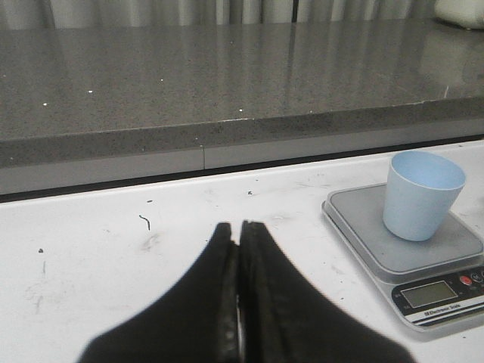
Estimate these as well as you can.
<question>Range to the cup (millimeters)? Digits only.</question>
<answer>372</answer>
<question>The cup, length end to end (millimeters)? Digits only.</question>
<answer>100</answer>
